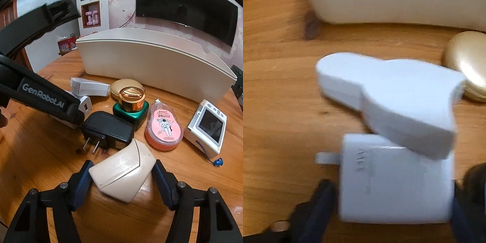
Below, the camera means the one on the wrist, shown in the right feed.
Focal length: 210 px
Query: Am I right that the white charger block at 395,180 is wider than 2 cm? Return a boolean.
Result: True
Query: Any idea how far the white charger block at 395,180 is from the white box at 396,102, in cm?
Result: About 3.6 cm apart.
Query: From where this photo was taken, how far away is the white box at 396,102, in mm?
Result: I'd say 92 mm.
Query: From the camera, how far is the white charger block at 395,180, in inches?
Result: The camera is 3.8 in from the white charger block at 395,180.
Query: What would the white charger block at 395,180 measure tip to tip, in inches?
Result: Around 2.2 in, longest side.
